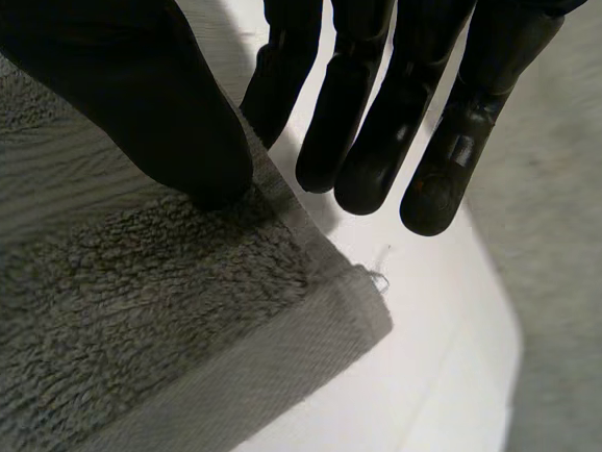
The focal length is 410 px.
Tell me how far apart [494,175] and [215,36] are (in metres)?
0.441

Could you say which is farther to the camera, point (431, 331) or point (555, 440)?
point (555, 440)

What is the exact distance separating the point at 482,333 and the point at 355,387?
0.895 ft

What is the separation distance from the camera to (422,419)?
32.7 cm

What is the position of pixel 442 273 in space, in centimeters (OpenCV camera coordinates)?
(15.7, 5.3, 45.5)

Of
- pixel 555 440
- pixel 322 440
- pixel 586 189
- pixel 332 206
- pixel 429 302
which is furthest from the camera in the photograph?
pixel 555 440

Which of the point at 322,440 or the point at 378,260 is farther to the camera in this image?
the point at 378,260

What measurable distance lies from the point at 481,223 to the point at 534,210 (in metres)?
0.072

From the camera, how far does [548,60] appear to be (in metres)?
0.502

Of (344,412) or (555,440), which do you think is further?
(555,440)

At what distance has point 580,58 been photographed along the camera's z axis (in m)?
0.484

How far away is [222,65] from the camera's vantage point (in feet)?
0.955

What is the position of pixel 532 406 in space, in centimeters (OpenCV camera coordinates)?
(36.3, 28.3, 63.8)

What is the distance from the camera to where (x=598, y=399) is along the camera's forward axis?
0.583 meters

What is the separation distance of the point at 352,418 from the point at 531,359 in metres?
0.479

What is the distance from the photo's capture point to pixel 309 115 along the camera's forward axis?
0.357 meters

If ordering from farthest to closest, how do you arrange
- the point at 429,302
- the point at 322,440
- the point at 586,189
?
the point at 586,189 > the point at 429,302 > the point at 322,440

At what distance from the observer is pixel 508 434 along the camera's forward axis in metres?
0.669

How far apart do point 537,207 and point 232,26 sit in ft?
1.527

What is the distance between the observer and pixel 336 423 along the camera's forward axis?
0.841 feet

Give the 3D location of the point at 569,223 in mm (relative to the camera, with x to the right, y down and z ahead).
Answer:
(357, -3, 541)

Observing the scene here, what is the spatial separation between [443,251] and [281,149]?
10.42 inches

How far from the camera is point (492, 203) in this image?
58.8 cm
